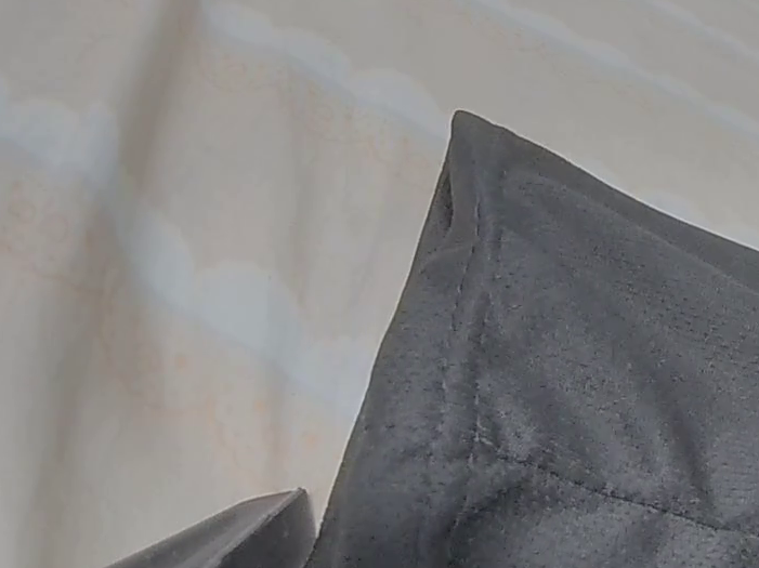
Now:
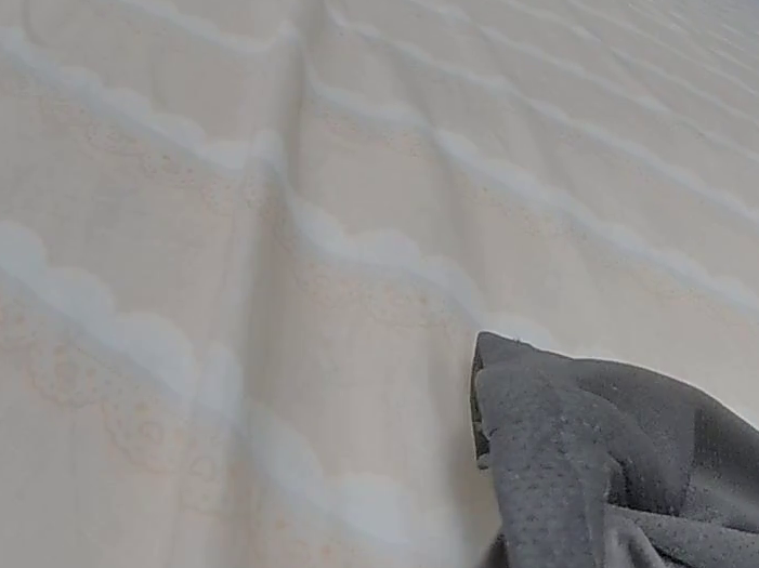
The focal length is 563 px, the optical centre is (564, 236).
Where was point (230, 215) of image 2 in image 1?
[148, 11]
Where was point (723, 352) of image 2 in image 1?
[721, 172]
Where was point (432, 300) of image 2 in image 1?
[370, 88]
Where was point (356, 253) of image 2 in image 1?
[286, 43]
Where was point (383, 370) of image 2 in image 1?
[302, 150]
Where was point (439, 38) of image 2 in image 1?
out of view
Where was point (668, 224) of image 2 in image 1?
[657, 49]
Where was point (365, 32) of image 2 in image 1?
out of view
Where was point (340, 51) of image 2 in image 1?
out of view
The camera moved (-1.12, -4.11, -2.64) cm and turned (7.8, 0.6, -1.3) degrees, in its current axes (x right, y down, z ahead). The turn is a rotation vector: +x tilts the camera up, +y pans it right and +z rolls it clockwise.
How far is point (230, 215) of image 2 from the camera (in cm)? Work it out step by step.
In image 1: (148, 11)
Lens distortion: too large to triangulate
Estimated depth: about 16.2 cm
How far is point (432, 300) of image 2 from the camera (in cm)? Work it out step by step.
In image 1: (370, 88)
Lens distortion: too large to triangulate
Estimated depth: about 17.4 cm
